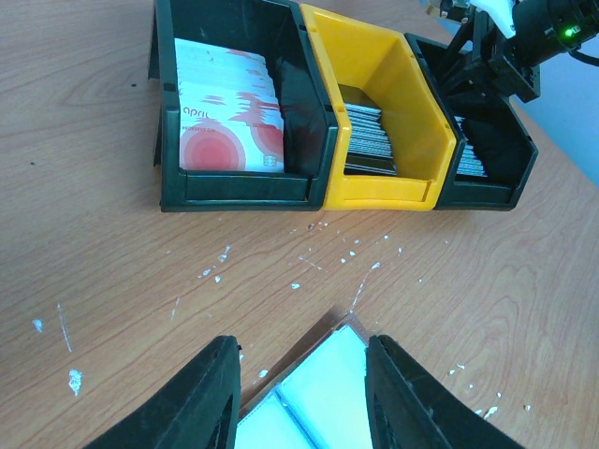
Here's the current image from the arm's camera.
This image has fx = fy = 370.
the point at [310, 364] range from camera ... 24.3 cm
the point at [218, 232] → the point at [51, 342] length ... 12.3 cm
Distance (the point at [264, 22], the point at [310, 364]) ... 28.7 cm
